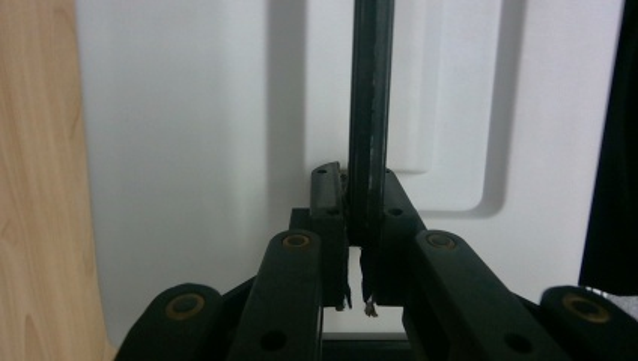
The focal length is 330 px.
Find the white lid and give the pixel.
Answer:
(188, 149)

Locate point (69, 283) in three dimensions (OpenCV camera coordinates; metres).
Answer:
(-0.220, 0.091, 0.286)

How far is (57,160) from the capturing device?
266mm

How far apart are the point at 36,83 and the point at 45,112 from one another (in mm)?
22

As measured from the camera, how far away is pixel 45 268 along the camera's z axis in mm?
281

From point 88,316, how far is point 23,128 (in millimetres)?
170

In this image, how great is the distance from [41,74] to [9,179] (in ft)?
0.29

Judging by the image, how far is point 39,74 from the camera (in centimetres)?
25.5

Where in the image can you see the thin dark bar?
[369, 113]

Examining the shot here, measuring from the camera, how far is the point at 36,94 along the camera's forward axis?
0.26m

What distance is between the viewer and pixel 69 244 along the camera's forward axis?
0.28 m

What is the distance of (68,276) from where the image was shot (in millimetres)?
285

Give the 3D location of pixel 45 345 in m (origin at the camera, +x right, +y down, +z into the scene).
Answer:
(-0.246, 0.148, 0.292)

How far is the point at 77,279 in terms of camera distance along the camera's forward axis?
0.29 m

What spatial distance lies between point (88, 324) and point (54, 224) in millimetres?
95

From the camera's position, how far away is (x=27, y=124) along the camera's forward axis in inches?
10.21
